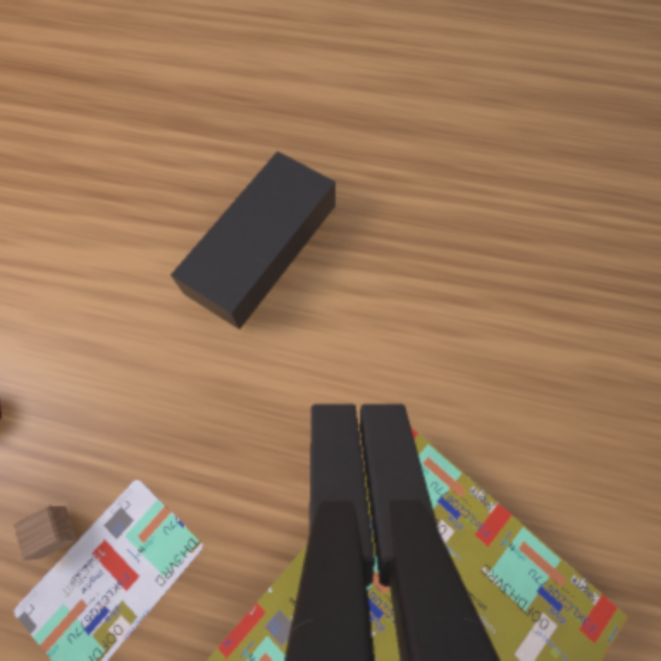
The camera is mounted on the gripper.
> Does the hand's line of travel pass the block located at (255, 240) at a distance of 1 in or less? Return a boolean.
False
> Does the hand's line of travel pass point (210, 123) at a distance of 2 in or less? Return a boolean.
False
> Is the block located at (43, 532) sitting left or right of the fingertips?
Left
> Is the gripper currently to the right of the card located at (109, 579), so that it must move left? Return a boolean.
True
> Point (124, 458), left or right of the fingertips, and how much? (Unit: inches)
Left: 4.7 in
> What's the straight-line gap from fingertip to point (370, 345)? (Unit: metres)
0.191 m
